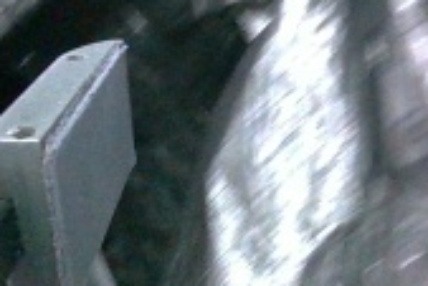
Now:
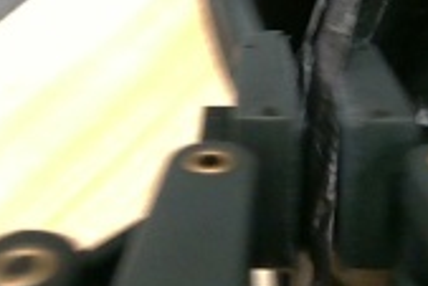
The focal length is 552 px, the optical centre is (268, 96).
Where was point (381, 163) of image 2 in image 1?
on the gripper
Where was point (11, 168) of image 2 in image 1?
out of view
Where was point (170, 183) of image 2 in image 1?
on the gripper
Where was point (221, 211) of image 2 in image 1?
on the gripper
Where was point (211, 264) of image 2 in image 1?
on the gripper
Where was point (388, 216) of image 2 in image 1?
on the gripper
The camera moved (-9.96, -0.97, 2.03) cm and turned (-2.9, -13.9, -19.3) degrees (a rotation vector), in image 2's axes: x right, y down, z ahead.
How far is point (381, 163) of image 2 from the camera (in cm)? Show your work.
Same point in image 1: it moves with the camera, so can't triangulate
Estimated depth: about 8.4 cm
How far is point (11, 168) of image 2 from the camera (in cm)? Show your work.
Same point in image 1: out of view, so can't triangulate
Estimated depth: about 40.1 cm
